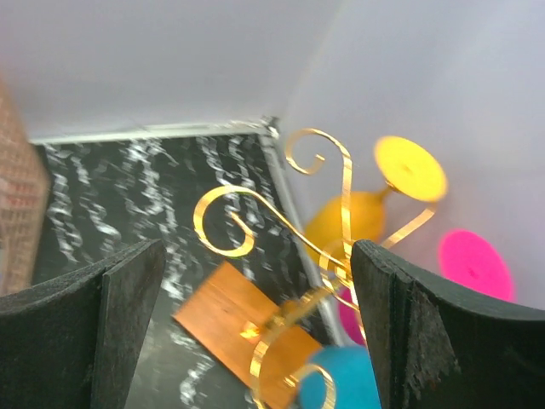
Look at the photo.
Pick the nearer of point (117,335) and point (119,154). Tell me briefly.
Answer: Point (117,335) is nearer.
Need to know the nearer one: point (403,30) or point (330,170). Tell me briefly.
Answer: The closer one is point (403,30).
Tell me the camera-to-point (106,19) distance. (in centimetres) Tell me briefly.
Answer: Point (106,19) sits about 45.1 cm away.
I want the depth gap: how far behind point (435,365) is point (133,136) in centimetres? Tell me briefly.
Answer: Estimated 54.4 cm.
